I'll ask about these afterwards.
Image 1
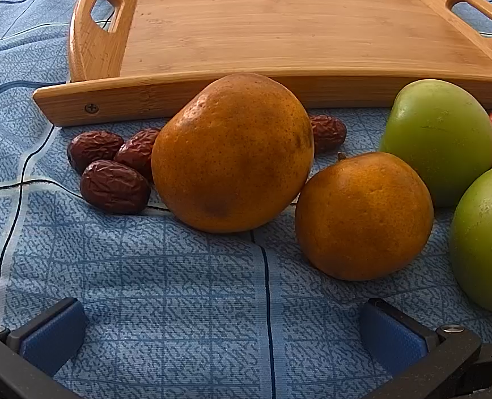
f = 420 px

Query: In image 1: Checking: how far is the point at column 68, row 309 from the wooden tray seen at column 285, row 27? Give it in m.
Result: roughly 0.275 metres
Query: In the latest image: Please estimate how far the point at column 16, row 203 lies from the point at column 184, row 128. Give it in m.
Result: roughly 0.091 metres
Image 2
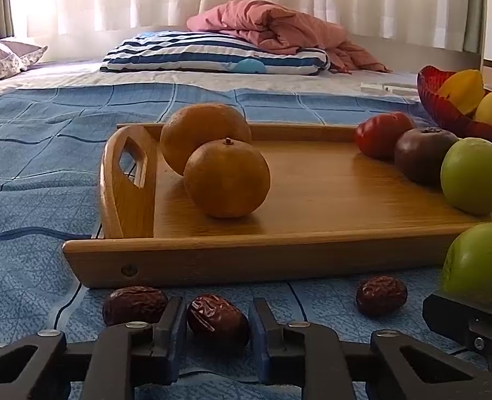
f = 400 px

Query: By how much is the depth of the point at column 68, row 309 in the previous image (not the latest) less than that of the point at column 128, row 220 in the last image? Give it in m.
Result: 0.093 metres
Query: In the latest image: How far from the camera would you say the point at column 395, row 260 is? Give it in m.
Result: roughly 0.218 metres
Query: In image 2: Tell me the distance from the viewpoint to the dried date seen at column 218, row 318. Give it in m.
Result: roughly 0.142 metres
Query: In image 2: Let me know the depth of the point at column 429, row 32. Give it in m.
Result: roughly 1.720 metres
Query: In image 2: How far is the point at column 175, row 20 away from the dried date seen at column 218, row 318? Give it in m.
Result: roughly 1.690 metres
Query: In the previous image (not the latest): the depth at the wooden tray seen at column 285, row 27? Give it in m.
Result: roughly 0.318 metres
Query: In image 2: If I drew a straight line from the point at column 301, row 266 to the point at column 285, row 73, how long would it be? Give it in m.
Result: roughly 1.054 metres
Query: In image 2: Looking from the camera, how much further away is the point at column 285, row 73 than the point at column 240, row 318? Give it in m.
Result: roughly 1.027 metres
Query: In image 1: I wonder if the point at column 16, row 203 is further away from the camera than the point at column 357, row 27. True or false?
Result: false
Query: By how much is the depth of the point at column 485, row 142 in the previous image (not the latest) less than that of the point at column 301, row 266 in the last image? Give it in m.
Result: 0.034 metres
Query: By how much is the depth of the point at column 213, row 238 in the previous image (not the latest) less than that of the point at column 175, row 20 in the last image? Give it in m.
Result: 1.431 metres
